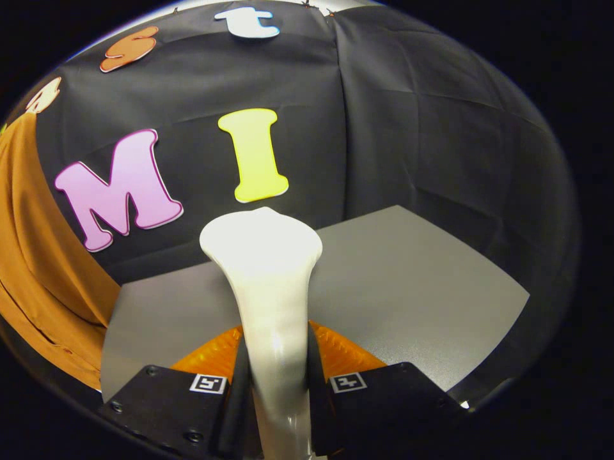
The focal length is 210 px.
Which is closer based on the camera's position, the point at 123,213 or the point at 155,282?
the point at 155,282

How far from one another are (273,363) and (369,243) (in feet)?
0.721

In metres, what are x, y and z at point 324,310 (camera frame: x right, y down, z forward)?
(0.019, 0.088, 0.189)

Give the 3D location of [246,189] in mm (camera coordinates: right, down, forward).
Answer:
(-187, -148, 627)

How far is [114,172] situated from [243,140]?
400 millimetres

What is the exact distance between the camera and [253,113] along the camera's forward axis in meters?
0.517

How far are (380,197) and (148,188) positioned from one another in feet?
2.648

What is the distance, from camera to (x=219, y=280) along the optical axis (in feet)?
0.804

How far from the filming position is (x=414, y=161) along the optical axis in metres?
0.610

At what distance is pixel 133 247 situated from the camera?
499 mm

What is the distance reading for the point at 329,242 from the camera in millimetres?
287

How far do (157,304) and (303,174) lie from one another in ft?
2.050

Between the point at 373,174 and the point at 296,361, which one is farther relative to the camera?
the point at 373,174

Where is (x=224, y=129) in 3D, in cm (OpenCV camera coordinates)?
(-22.3, -33.5, 50.1)

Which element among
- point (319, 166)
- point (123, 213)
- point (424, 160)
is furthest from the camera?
point (319, 166)

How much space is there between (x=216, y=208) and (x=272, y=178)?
0.211 metres

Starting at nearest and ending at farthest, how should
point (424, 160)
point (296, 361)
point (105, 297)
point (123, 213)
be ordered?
point (296, 361), point (105, 297), point (123, 213), point (424, 160)

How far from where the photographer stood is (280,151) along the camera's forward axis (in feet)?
2.037

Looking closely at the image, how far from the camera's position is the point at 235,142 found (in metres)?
0.536

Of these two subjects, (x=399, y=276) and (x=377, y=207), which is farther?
(x=377, y=207)

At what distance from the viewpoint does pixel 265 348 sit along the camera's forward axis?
0.100 metres

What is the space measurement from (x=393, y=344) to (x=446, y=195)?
615mm

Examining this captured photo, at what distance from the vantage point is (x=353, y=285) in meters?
0.214
